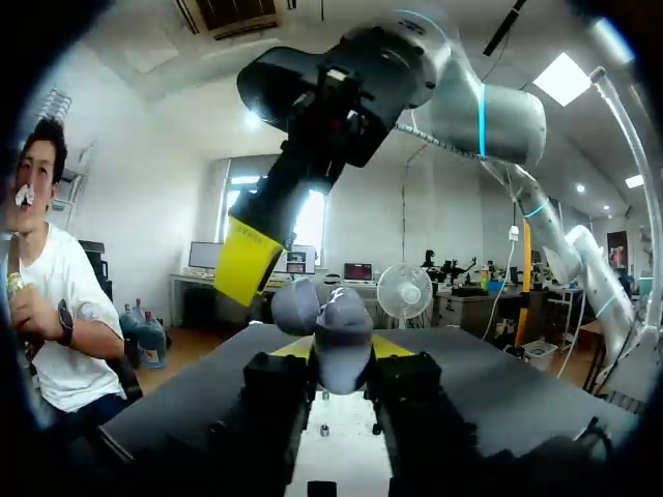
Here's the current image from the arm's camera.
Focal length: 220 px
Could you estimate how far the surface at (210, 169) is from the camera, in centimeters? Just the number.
289.8
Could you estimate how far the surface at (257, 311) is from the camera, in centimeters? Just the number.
271.5
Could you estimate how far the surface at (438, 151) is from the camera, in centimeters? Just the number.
292.2
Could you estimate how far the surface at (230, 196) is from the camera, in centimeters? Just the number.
300.1
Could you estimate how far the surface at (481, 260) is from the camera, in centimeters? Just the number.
277.7
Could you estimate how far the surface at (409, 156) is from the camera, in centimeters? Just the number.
289.5
